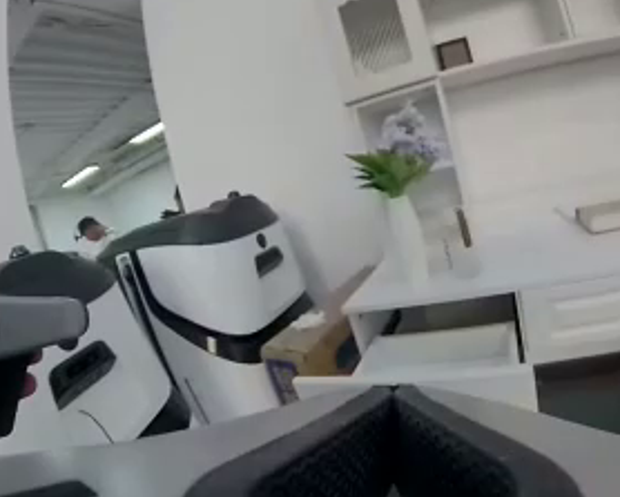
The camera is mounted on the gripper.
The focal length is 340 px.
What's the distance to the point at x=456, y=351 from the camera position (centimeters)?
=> 71.2 centimeters.
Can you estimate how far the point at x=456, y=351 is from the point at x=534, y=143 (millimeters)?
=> 748 millimeters.
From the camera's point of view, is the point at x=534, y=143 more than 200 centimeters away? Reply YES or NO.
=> NO.
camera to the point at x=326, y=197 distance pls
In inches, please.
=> 53.1 inches.
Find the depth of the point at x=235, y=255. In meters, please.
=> 1.031 meters.
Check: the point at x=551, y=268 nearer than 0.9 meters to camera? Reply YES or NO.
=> YES.
